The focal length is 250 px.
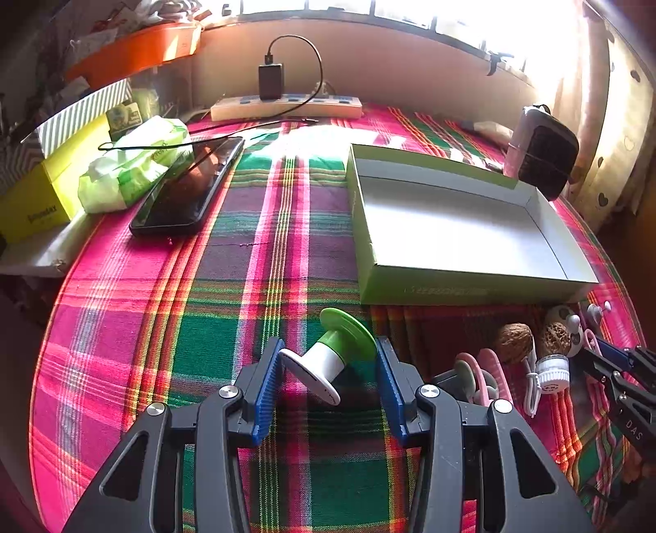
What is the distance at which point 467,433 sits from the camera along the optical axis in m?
0.06

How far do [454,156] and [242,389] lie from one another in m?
0.37

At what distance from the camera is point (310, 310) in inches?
5.56

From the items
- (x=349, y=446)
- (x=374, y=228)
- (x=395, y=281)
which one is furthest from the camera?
(x=374, y=228)

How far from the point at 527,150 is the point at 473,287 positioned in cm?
26.8

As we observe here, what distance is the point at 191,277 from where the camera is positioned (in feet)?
0.49

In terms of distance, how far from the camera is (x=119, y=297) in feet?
0.43

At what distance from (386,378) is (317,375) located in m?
0.03

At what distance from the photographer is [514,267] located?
0.579 ft

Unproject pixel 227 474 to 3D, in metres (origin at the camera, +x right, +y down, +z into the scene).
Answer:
(-0.024, 0.047, 0.043)

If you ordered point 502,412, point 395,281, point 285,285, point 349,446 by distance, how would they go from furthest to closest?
point 285,285, point 395,281, point 349,446, point 502,412

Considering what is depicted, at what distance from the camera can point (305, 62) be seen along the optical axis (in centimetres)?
38.4

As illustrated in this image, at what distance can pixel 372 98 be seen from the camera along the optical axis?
0.45 meters

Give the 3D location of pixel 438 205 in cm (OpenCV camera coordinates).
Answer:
(10.4, -6.8, 21.3)

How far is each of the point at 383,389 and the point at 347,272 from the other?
0.08 m

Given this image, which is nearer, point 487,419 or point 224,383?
point 487,419

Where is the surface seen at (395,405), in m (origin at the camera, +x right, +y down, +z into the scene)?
(0.022, 0.042, 0.075)

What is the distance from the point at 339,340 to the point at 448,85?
0.62 m

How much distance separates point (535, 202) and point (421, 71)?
0.41 metres

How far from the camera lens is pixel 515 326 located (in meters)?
0.11

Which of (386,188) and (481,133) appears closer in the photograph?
(386,188)

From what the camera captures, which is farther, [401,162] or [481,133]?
[481,133]

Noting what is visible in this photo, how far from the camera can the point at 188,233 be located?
0.554 feet
